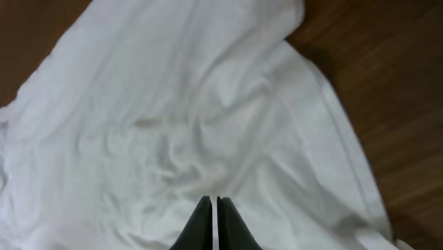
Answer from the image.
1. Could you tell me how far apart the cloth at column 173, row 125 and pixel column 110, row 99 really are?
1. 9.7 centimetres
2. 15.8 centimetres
1.
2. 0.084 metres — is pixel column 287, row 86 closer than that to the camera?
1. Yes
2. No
2.
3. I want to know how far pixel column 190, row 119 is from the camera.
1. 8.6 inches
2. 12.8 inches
1.
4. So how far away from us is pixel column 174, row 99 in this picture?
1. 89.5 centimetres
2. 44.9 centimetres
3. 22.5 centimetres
3.
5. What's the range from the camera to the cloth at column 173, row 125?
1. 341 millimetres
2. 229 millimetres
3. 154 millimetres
2.
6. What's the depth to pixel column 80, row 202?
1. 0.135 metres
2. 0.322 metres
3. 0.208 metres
2.
